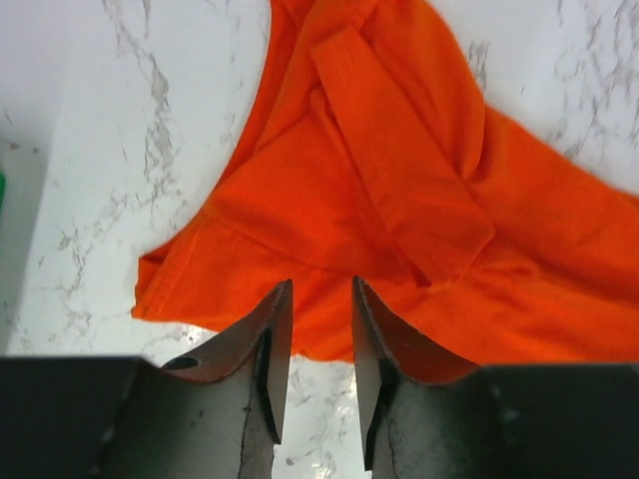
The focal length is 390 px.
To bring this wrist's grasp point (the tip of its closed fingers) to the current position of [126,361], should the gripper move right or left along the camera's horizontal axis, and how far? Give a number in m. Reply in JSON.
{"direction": "left", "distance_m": 0.016}

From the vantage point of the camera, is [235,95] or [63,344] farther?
[63,344]

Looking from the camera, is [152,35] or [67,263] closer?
[152,35]

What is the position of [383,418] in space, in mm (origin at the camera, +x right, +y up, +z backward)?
(10, -32, -70)

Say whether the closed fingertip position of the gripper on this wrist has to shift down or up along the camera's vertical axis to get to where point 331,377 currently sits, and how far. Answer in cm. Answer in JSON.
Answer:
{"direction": "down", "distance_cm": 7.9}

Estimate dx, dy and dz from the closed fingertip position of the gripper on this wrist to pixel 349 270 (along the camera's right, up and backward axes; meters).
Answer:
(0.017, 0.000, -0.093)

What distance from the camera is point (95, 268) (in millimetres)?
262

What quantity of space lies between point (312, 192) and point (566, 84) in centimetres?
17.4

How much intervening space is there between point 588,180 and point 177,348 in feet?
0.964

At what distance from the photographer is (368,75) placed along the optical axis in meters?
0.215

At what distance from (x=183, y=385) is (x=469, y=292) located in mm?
240

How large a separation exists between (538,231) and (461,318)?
0.075 m

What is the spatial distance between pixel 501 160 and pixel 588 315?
0.122 metres

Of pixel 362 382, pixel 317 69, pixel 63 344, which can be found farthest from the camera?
pixel 63 344

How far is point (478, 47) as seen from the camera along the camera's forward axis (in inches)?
9.39

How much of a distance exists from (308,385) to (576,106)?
258 millimetres

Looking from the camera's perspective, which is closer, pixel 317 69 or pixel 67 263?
pixel 317 69

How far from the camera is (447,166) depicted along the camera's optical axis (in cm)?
22.6

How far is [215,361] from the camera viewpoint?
75mm

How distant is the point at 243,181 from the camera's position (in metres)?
0.235

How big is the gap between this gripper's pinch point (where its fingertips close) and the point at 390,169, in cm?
10.1

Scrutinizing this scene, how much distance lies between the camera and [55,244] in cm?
25.8

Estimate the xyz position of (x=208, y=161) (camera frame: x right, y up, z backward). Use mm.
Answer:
(-75, 51, -249)

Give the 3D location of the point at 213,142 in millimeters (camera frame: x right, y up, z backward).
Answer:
(-71, 62, -247)

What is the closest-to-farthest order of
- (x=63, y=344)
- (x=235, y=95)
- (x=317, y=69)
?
(x=317, y=69) < (x=235, y=95) < (x=63, y=344)

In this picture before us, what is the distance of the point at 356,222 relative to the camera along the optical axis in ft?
0.788

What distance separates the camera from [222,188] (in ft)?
0.776
